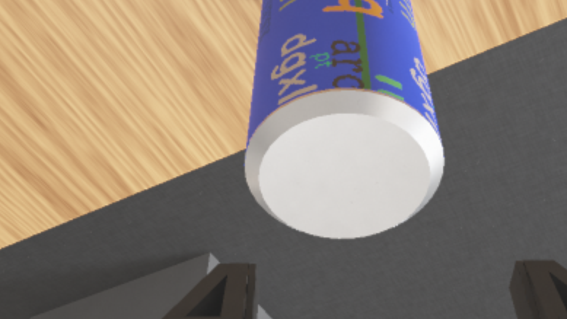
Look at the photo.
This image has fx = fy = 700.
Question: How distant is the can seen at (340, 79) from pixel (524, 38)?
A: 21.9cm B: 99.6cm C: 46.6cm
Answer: B

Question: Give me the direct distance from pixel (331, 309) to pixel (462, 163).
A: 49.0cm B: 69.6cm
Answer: A

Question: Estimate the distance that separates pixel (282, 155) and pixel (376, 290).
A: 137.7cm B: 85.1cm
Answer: A

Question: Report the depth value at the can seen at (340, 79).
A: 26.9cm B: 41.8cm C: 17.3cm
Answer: C

